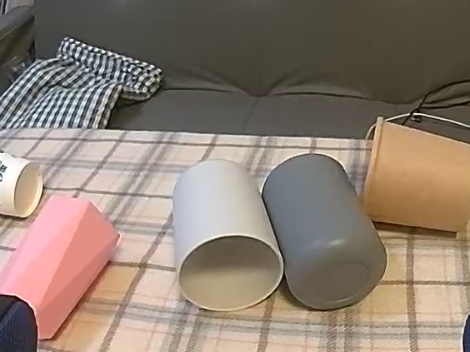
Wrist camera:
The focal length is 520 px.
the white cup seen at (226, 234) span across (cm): 6.6
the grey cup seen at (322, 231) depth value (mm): 331
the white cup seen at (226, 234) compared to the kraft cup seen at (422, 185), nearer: white cup
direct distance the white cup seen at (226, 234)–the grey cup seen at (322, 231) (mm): 63
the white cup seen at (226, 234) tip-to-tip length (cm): 11.4
